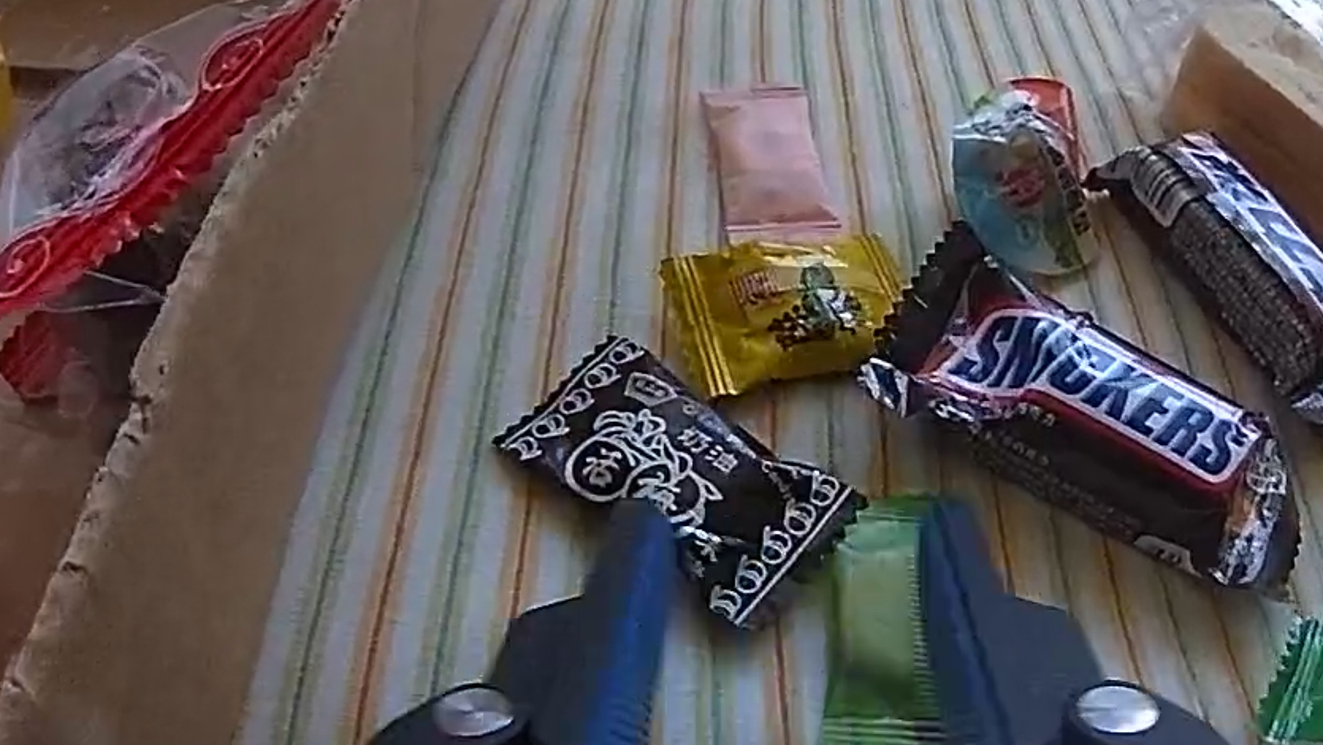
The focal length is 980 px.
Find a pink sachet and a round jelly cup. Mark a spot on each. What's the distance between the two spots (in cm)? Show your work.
Pink sachet: pixel (767, 164), depth ≈ 18.9 cm
Round jelly cup: pixel (1021, 192), depth ≈ 18.6 cm
Offset in the image plane ≈ 5.0 cm
Depth offset = 18.9 - 18.6 = 0.3 cm
Distance = √(offset in the image plane² + depth offset²) = √(5.0² + 0.3²) = 5.0 cm
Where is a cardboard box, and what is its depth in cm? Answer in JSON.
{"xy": [305, 240], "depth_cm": 10.9}
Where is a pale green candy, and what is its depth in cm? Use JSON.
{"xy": [883, 652], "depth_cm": 12.6}
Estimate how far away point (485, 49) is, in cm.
20.4
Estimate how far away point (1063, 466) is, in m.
0.15
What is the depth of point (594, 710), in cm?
8.1
